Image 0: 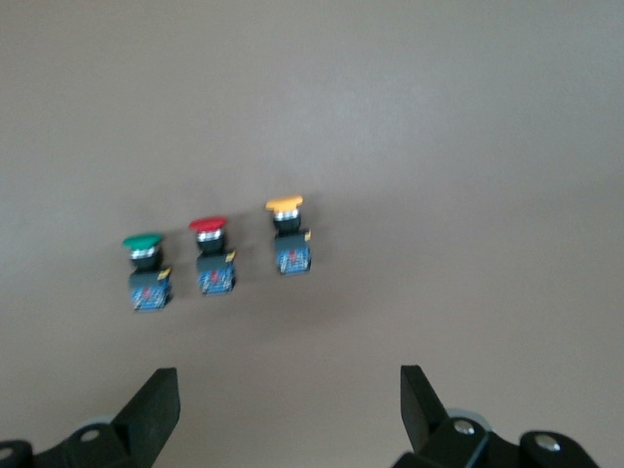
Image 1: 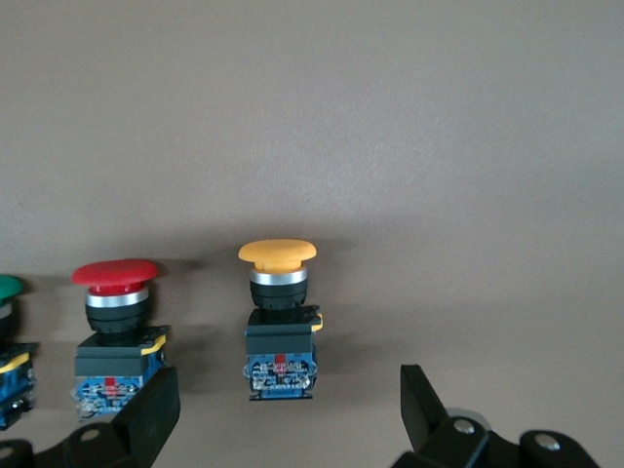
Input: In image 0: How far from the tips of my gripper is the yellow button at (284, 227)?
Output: approx 0.244 m
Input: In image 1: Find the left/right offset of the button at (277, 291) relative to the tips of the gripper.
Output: That's 0.008 m left.
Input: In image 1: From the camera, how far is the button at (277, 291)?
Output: 0.191 m or so.
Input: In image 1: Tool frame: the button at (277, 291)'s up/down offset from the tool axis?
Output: A correction of 0.028 m up.
